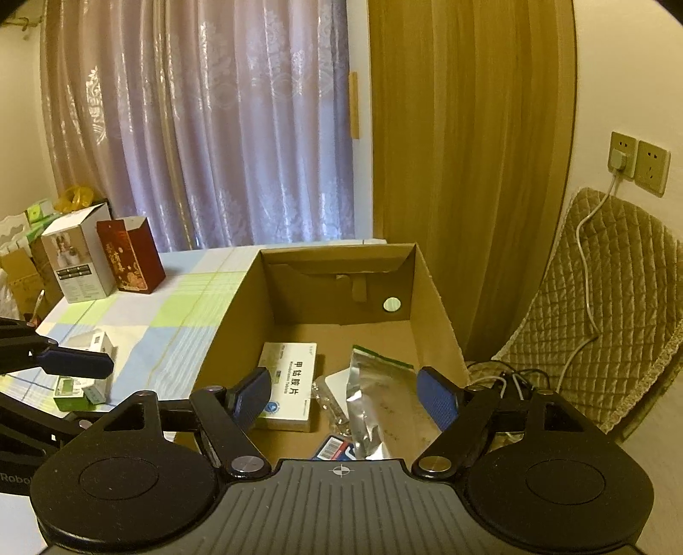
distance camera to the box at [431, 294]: 333 millimetres
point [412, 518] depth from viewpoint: 41 millimetres
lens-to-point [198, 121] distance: 1244 millimetres
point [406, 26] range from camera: 444 millimetres
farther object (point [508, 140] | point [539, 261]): Point [539, 261]
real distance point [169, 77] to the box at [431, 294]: 1528 millimetres
